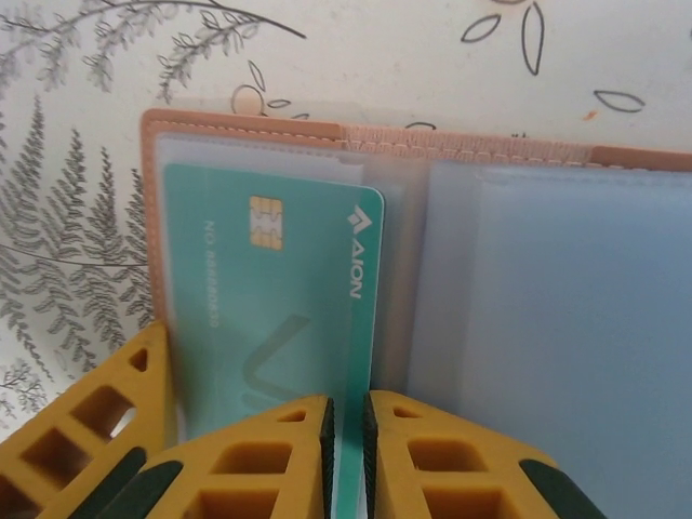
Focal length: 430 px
### Need to know how much deeper the point at column 190, row 323 is than the point at column 323, row 42.
2.1 cm.

### Tell me whether the point at column 96, row 155 is closer to the camera than the point at column 535, row 411.
No.

### what is distance of the point at column 553, row 464 to the camera
6.3 cm.

